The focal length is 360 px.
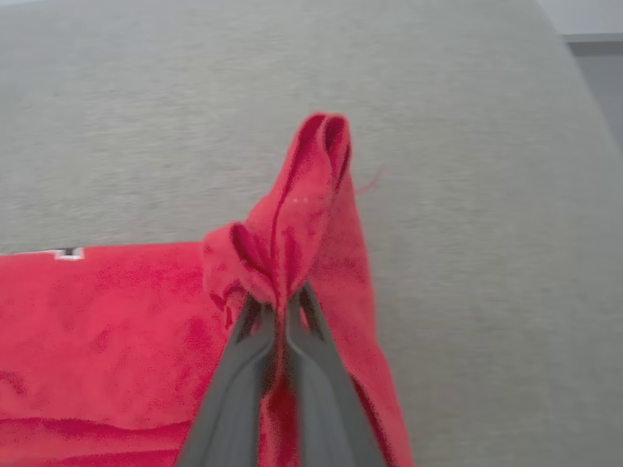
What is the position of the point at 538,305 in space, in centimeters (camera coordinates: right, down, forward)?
(11.9, 3.8, 20.3)

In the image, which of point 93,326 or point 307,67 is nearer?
point 93,326

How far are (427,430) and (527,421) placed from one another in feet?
0.16

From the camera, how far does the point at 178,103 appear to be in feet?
0.79

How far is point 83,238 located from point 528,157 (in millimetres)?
280

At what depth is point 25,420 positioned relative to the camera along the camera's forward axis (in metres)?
0.14

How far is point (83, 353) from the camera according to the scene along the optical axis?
0.15m

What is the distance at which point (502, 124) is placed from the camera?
0.834ft

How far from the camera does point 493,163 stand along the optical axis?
0.784 ft

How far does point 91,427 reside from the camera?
138 mm

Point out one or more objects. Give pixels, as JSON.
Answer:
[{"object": "garment", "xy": [294, 210]}]

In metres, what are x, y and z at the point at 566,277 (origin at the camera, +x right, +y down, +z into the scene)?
(0.139, 0.024, 0.211)

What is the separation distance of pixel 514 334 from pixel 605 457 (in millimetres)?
64

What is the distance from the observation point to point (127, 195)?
207 mm

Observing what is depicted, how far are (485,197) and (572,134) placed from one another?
89 mm

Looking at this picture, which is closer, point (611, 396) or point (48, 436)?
point (48, 436)

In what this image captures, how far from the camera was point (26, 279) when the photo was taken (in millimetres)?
161
